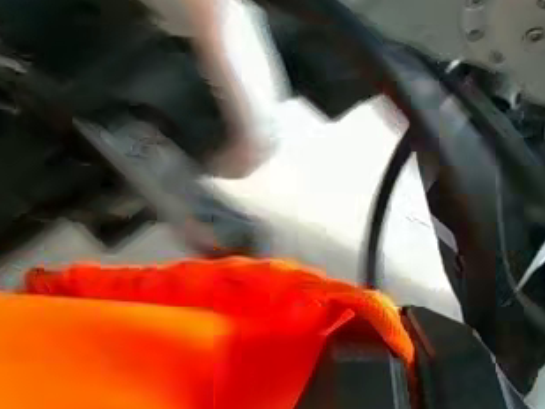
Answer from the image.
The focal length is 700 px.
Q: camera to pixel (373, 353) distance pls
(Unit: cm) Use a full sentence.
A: The distance between the lens and pixel (373, 353) is 7.4 cm.
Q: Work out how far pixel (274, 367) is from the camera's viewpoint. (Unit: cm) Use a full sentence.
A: The estimated depth of pixel (274, 367) from the camera is 8.7 cm.
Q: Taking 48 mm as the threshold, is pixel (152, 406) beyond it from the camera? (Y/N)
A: Y
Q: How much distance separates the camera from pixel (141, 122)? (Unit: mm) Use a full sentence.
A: Looking through the camera, pixel (141, 122) is about 159 mm away.
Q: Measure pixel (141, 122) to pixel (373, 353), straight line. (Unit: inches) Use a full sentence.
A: The distance separating pixel (141, 122) and pixel (373, 353) is roughly 3.9 in.
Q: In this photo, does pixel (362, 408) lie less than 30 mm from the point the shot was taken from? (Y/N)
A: N
